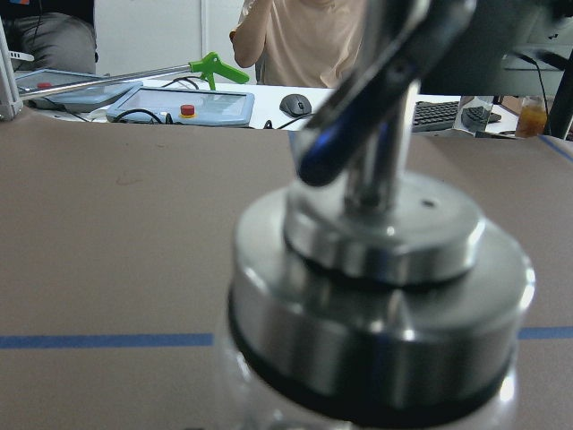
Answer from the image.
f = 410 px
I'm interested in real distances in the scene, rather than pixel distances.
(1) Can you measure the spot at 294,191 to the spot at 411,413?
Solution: 108 mm
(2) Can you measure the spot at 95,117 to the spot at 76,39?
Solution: 642 mm
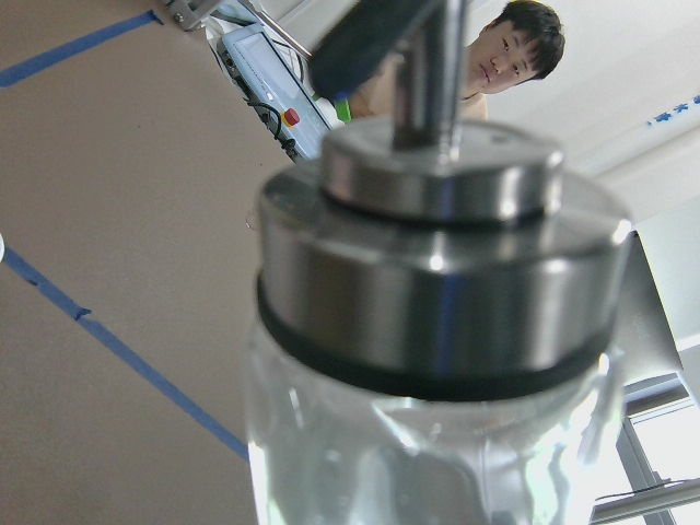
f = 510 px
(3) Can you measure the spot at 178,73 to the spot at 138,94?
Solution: 85 mm
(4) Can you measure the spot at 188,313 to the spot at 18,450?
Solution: 152 mm
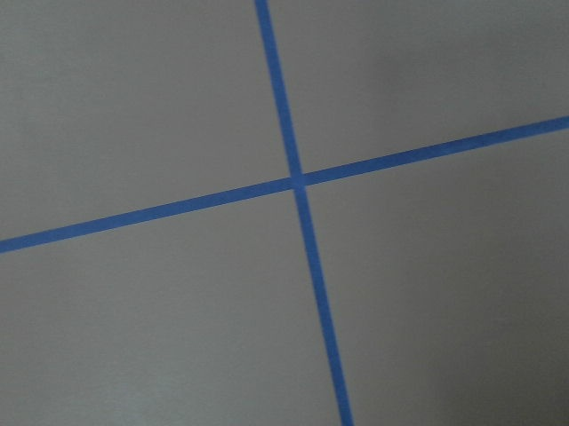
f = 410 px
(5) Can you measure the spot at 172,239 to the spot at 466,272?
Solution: 242 mm
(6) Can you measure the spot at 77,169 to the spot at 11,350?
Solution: 164 mm
